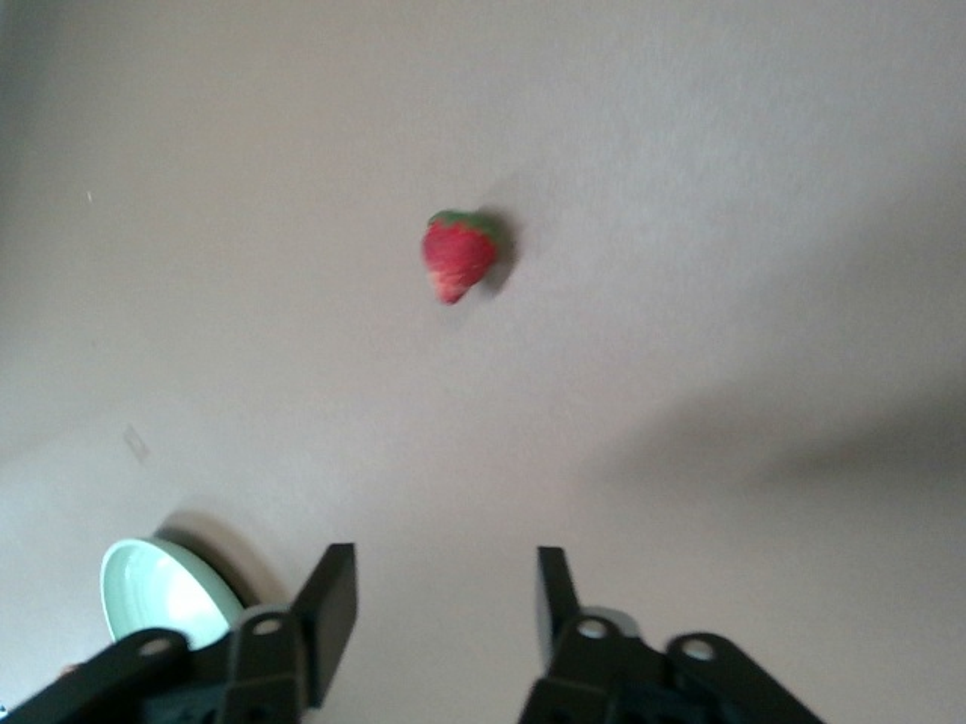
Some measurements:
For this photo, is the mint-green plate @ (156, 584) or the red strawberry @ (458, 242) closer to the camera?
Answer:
The red strawberry
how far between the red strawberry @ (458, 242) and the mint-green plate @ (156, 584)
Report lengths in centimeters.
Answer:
42.9 cm
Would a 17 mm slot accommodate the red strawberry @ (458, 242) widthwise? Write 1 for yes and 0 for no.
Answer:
0
